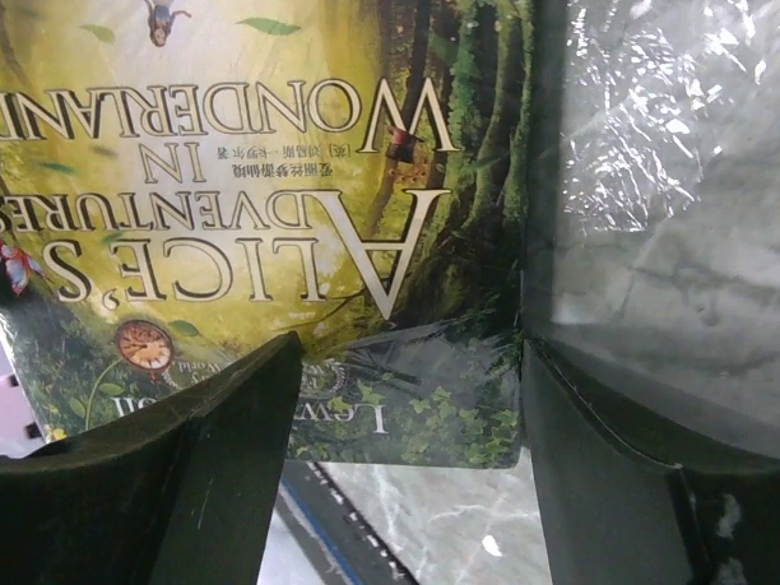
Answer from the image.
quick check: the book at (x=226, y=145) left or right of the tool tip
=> With the gripper as reference, the book at (x=226, y=145) sits to the left.
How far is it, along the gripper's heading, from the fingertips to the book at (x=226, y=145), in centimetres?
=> The approach depth from the fingertips to the book at (x=226, y=145) is about 2.8 cm.
